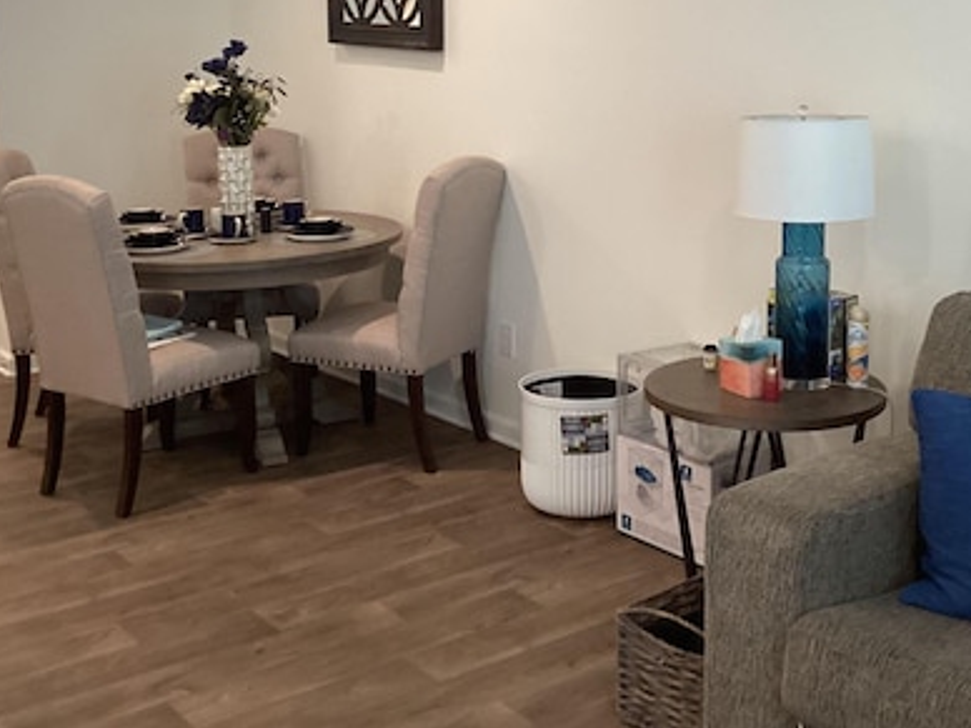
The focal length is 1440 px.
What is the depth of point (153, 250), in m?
4.40
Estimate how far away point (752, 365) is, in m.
3.17
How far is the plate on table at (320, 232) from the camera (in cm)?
462.3
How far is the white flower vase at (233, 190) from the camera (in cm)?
469.9
